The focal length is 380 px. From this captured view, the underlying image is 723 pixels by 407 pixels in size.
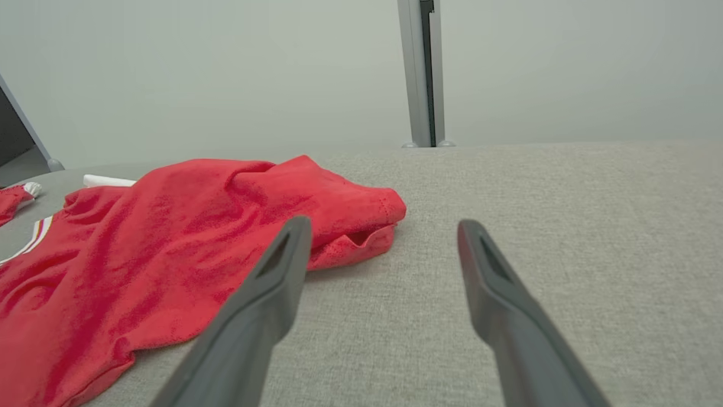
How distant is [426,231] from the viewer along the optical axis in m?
0.27

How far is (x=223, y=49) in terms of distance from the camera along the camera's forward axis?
72.0cm

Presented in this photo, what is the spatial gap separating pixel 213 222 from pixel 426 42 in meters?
0.51

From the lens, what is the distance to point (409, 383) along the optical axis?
0.589 feet

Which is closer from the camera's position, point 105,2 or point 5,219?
point 5,219

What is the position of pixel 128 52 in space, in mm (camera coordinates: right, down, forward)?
(-471, -306, 780)

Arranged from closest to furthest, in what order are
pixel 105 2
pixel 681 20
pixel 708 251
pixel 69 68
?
pixel 708 251 → pixel 681 20 → pixel 105 2 → pixel 69 68

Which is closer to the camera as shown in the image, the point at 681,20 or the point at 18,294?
the point at 18,294

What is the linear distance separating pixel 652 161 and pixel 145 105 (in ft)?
3.02

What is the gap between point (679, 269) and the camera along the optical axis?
20.4 centimetres

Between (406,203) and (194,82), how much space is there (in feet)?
2.11

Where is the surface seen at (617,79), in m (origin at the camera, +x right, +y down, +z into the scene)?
(0.408, -0.199, 0.560)

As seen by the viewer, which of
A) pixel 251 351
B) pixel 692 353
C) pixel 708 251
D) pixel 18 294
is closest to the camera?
pixel 251 351

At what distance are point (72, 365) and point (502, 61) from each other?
2.097 feet

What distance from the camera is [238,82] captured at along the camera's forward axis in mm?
749

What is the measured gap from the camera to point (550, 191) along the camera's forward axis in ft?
0.97

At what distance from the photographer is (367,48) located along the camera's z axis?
647mm

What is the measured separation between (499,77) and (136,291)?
1.938 ft

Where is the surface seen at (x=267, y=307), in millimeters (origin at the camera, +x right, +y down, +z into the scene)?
(-19, 22, 78)

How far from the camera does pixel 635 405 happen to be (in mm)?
149

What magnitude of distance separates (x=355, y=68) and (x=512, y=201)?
467 millimetres

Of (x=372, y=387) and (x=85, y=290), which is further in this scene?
(x=85, y=290)

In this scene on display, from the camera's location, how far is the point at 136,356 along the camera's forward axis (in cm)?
22.5
